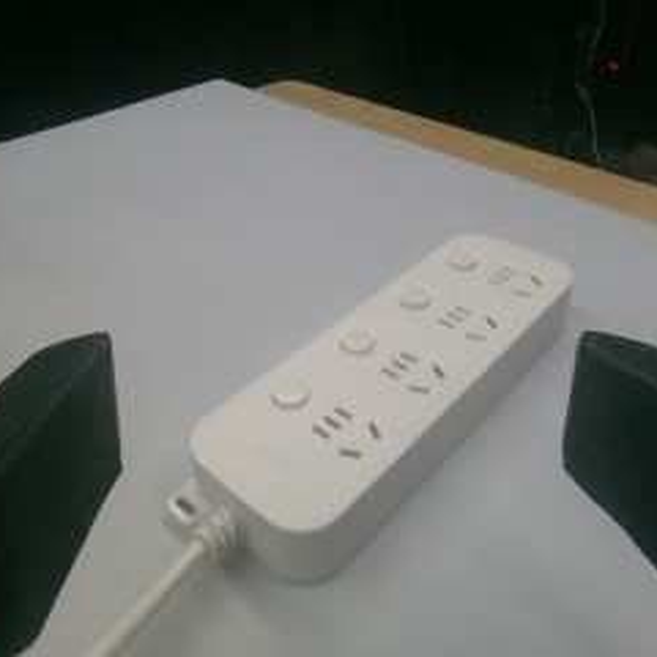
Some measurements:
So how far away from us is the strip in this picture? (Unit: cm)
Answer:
23.0cm
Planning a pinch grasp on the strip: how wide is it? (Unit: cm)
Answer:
7.2cm
